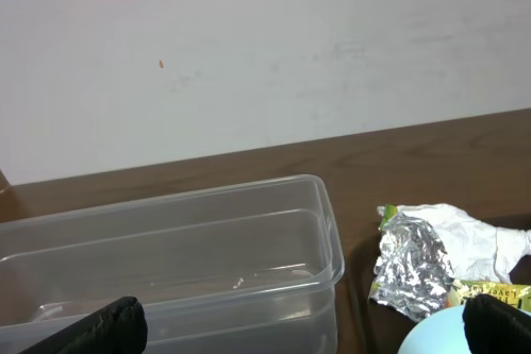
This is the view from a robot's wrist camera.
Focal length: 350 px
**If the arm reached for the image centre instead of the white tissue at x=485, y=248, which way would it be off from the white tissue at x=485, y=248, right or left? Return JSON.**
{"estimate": "left"}

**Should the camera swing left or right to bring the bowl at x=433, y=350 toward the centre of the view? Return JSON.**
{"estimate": "right"}

